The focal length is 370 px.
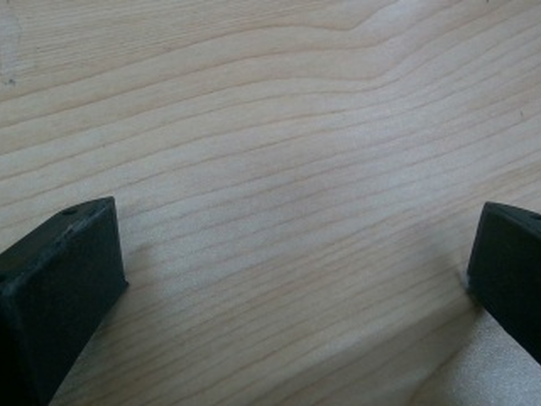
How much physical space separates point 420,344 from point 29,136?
0.13 meters

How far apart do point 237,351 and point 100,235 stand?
0.04m

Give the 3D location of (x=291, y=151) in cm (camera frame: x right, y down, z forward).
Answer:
(0.7, -1.6, 11.7)

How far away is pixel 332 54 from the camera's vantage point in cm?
13.5

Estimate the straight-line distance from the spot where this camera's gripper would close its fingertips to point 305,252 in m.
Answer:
0.01

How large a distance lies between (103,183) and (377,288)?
0.281 feet

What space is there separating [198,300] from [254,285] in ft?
0.05

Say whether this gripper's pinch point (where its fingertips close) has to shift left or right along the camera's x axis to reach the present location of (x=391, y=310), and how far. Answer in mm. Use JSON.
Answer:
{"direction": "right", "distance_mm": 25}

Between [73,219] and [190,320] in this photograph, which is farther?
[190,320]

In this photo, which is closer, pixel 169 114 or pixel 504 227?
pixel 504 227

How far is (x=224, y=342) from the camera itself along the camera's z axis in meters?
0.09

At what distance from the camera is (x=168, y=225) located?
106 mm

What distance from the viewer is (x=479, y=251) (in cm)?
8.6

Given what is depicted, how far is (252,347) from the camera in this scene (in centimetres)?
9.2

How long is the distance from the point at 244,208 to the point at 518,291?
0.07m

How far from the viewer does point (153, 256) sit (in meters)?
0.10

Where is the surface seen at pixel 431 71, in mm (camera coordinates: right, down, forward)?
(58, -47, 133)

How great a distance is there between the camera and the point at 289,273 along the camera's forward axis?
101 millimetres

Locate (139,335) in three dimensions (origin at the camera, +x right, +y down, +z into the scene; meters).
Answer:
(-0.034, 0.034, 0.093)

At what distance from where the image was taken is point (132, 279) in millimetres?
99

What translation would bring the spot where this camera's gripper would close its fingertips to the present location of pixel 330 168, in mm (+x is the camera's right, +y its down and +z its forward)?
(12, -18, 2)

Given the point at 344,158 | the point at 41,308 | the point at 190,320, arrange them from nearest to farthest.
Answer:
1. the point at 41,308
2. the point at 190,320
3. the point at 344,158

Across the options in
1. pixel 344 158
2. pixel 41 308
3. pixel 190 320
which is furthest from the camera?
pixel 344 158

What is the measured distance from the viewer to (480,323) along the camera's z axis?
0.10 m

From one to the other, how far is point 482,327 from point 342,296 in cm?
3.7

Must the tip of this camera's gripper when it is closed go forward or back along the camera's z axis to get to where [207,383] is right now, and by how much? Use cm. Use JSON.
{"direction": "back", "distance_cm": 2.5}

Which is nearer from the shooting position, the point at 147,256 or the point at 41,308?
the point at 41,308
